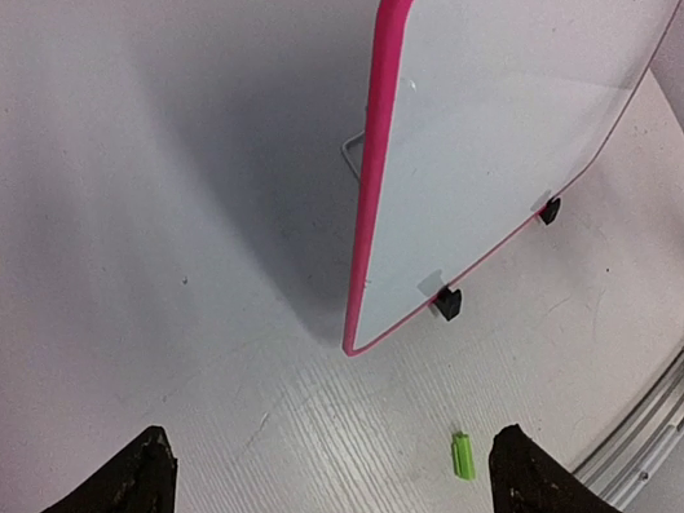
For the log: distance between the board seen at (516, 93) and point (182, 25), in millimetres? Approx. 319 mm
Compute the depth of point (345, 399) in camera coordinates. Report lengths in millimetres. Approx. 329 mm
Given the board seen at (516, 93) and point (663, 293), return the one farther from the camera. Point (663, 293)
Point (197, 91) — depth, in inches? Approx. 13.4 in
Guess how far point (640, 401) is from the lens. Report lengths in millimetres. Approx. 423 mm
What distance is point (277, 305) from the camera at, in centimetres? Approx. 32.8 cm
